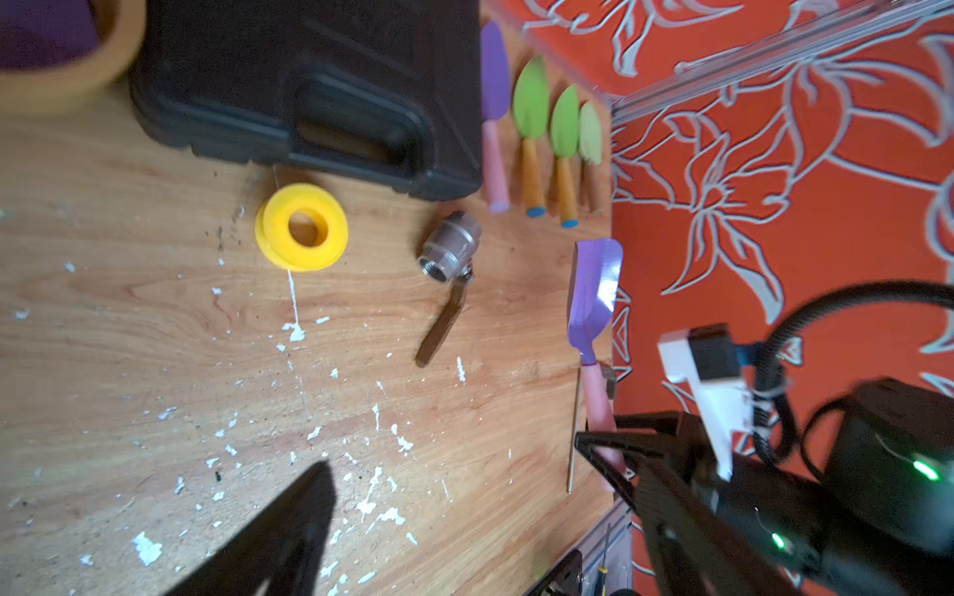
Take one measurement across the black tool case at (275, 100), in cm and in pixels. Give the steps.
Real span: about 23.3 cm
Edges: (132, 100), (480, 100)
Span in the image = 480 - 132 = 348 px
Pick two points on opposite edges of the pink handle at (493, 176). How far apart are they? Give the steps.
Real span: about 10.4 cm
Edges: (486, 121), (499, 213)
Span in the image = sqrt((499 - 486)^2 + (213 - 121)^2) = 93 px
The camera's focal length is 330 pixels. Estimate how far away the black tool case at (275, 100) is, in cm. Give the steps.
Distance from the camera = focal length * real span / span in the image = 330 * 23.3 / 348 = 22.1 cm
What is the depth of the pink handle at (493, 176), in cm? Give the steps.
Distance from the camera = focal length * real span / span in the image = 330 * 10.4 / 93 = 36.9 cm
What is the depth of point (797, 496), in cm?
22.7
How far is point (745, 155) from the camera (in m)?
0.563
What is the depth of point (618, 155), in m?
0.717
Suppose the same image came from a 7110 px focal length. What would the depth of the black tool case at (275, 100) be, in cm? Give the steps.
Distance from the camera = focal length * real span / span in the image = 7110 * 23.3 / 348 = 476.0 cm
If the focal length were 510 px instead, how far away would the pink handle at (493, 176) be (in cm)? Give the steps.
Distance from the camera = focal length * real span / span in the image = 510 * 10.4 / 93 = 57.0 cm
